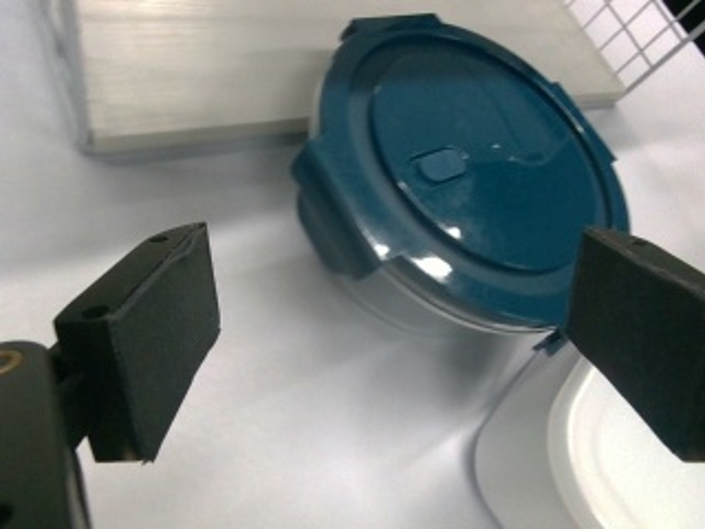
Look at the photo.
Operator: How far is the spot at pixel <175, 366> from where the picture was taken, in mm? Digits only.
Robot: 88
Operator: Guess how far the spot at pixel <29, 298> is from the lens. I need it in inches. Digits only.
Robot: 7
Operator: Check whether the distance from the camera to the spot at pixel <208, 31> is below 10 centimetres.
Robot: no
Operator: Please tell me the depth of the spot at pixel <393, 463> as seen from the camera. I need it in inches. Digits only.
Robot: 8
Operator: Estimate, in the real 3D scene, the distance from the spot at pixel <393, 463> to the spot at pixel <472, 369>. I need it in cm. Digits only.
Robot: 6
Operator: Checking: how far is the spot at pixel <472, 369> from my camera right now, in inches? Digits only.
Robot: 9
